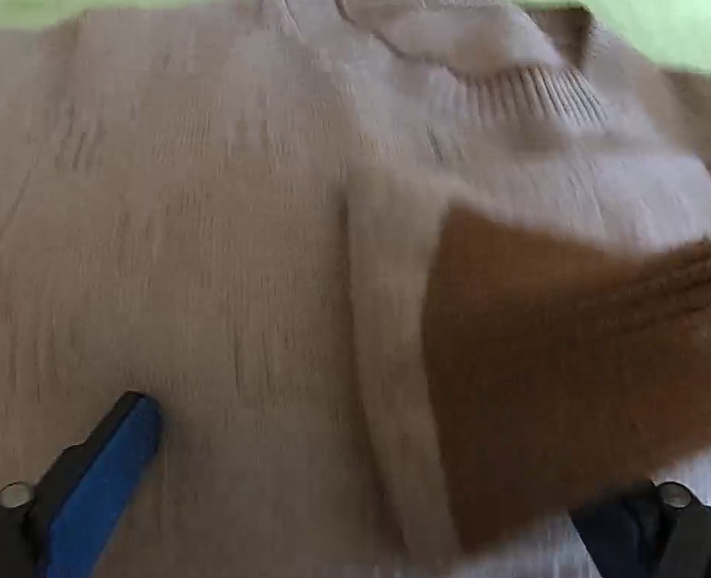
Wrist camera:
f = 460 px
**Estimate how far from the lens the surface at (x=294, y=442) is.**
4.1 in

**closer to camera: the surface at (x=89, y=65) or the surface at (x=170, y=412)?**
the surface at (x=170, y=412)

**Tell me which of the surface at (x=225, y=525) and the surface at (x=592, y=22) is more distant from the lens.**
the surface at (x=592, y=22)

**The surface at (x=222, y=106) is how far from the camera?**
5.7 in

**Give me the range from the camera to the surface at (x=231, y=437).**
4.1 in

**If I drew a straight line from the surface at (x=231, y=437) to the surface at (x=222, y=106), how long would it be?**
4.2 in

